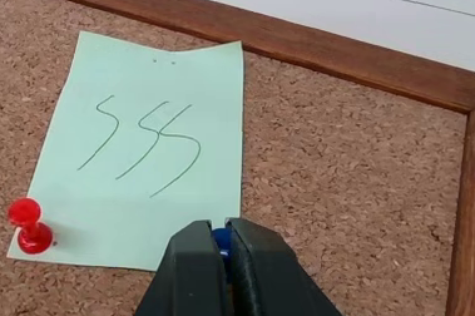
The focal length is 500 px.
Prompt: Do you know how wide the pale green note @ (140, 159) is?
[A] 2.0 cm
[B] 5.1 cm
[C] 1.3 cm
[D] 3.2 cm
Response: B

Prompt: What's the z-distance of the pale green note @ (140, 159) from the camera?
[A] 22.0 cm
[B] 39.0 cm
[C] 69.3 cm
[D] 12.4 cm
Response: D

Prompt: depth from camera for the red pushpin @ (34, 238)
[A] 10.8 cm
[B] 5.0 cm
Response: A

